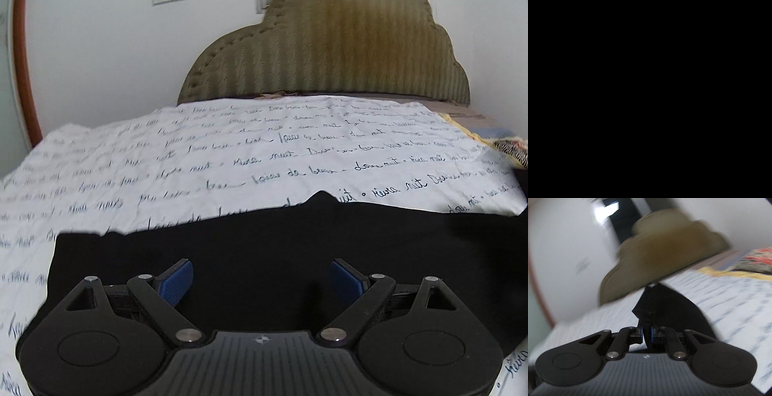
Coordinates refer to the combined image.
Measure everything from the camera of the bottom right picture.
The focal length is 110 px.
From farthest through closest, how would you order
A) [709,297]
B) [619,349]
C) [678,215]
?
[678,215], [709,297], [619,349]

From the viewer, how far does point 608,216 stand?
109.3cm

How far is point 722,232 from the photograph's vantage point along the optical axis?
1319mm

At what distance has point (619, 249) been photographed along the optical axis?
1.107m

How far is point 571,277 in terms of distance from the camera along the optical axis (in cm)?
109.9

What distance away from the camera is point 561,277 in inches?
42.22

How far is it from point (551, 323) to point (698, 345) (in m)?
1.695

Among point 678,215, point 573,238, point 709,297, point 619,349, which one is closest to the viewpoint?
point 619,349

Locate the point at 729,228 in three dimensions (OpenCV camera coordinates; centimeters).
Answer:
(132.8, -105.9, 121.0)

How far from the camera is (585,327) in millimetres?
588

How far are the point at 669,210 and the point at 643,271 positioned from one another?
88.3cm

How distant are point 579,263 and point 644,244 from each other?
2.511ft

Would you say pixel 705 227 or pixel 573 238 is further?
pixel 705 227

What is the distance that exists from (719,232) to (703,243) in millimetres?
497

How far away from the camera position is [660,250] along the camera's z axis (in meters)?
1.182

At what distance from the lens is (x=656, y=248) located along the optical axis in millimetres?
1170

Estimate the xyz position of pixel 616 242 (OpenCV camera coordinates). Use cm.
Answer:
(-34.4, -60.1, 118.1)

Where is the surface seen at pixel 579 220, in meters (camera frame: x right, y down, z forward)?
(-0.808, -0.904, 0.982)

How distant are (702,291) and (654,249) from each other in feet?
2.914

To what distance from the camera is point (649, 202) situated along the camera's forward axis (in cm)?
113.6

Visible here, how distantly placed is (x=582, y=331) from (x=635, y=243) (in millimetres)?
987
